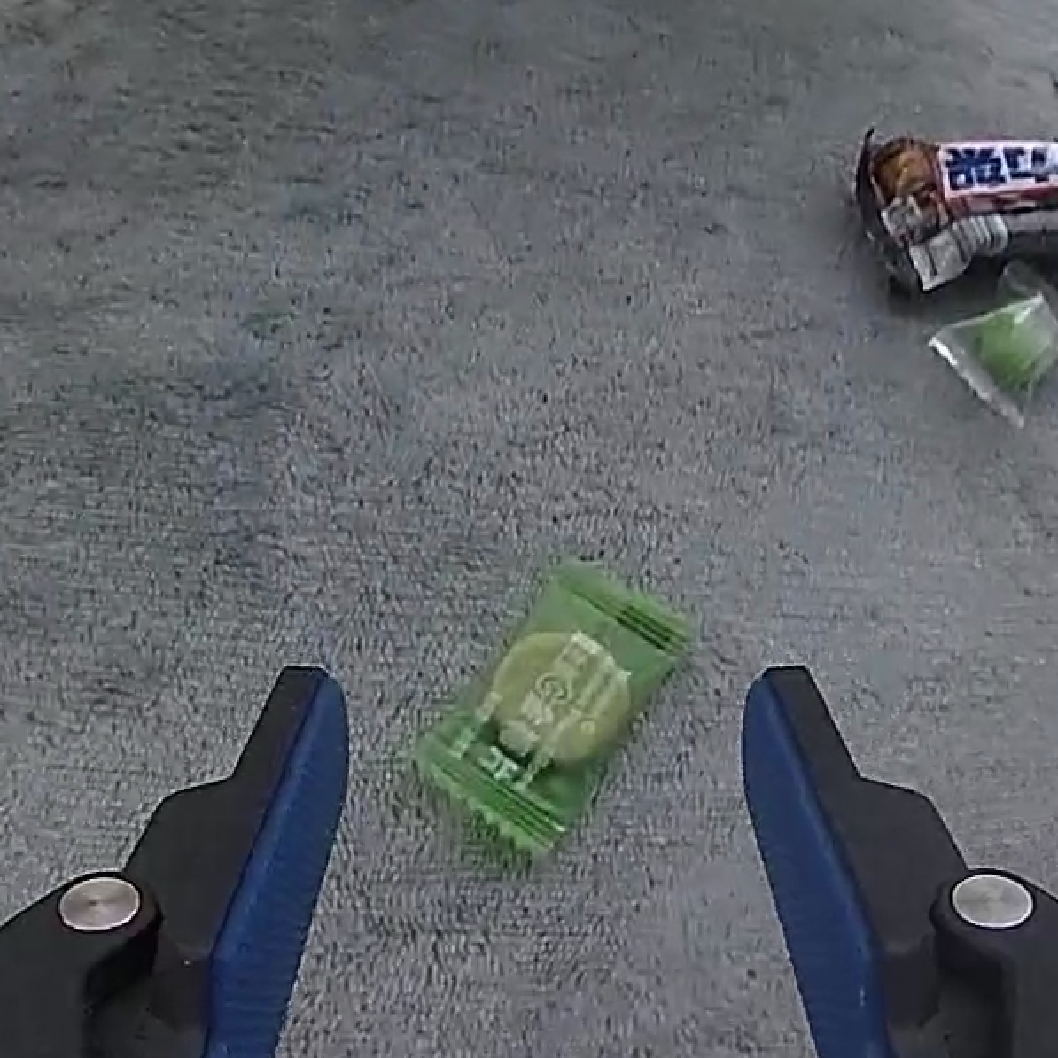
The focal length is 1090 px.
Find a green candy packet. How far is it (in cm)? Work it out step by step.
Position in the image: (523, 752)
Edge pixels: (500, 656), (615, 747)
Size in pixels = √((615 − 500)² + (747 − 656)²) = 147 px
Real size ≈ 2.2 cm
Distance = focal length × real size / size in pixels = 1090 × 2.2 / 147 = 16.3 cm
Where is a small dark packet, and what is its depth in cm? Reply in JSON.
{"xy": [945, 208], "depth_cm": 22.3}
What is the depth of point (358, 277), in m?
0.200
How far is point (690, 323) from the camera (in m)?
0.210
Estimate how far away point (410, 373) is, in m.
0.191
